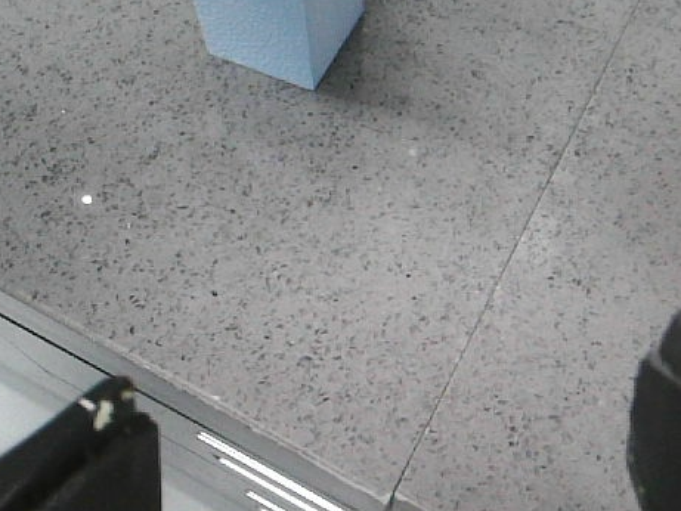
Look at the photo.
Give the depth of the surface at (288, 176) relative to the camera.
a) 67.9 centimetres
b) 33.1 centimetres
b) 33.1 centimetres
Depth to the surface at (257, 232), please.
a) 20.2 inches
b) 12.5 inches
b) 12.5 inches
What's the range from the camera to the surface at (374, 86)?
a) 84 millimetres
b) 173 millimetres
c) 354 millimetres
c) 354 millimetres
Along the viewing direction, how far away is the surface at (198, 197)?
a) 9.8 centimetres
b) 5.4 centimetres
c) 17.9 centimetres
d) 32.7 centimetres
d) 32.7 centimetres
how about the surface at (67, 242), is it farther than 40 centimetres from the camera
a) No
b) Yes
a) No
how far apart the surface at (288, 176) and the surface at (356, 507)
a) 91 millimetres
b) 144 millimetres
b) 144 millimetres
